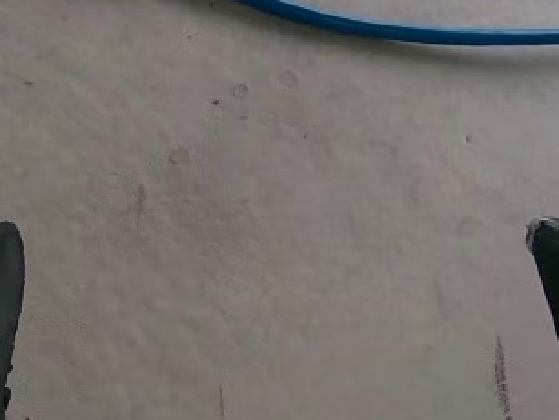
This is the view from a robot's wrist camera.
The estimated depth of pixel <166, 239> from the camera is 15.1 cm.
Looking through the camera, pixel <408, 57> is about 19.7 cm away.
A string stretched from pixel <30, 155> to pixel <292, 242> would measure 6.0 cm.
